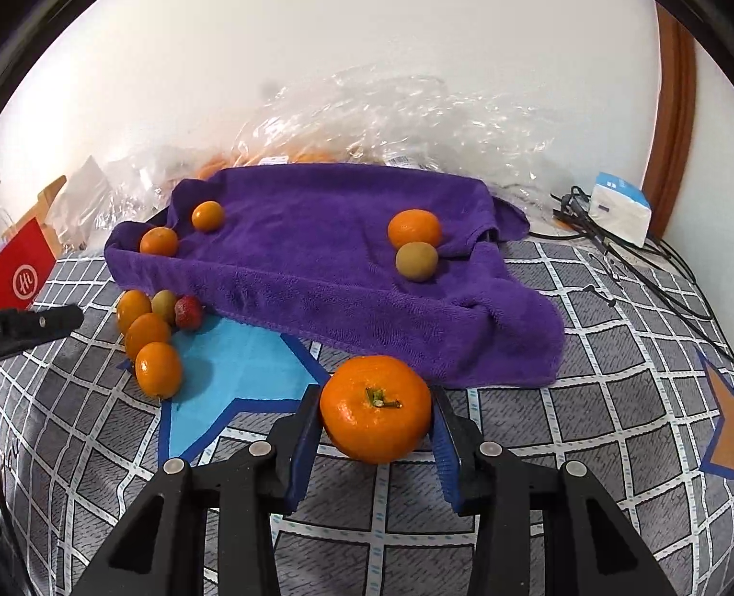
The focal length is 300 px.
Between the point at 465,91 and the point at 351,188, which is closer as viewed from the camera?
the point at 351,188

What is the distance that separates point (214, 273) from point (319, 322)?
0.075 meters

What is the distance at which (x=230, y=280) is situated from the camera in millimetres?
163

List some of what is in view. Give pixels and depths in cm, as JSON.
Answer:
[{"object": "purple towel", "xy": [322, 260], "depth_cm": 22.0}, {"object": "grey checked cloth", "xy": [585, 423], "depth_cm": 11.3}, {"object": "large orange tangerine", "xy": [375, 407], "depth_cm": 9.0}, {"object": "white-blue box", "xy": [619, 212], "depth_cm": 25.8}, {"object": "strawberry", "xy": [188, 312], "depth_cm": 16.7}, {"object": "green-brown fruit", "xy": [416, 260], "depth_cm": 18.7}]

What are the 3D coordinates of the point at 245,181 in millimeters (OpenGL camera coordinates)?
(-156, 152, -336)

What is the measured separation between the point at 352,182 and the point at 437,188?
93 mm

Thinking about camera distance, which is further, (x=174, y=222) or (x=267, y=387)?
(x=174, y=222)

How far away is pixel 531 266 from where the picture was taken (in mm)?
216

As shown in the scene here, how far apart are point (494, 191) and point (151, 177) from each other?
0.473 meters

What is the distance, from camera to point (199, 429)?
0.408 feet

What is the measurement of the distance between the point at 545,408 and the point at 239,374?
16.7 cm

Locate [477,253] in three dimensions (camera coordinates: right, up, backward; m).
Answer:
(0.069, 0.029, -0.175)

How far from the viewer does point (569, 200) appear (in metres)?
0.327

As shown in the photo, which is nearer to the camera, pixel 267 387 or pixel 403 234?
pixel 267 387

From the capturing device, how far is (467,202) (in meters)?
0.260

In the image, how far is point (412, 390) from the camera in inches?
3.80

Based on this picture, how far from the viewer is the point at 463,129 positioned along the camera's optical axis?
32.5 cm

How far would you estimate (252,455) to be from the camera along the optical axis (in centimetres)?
6.8
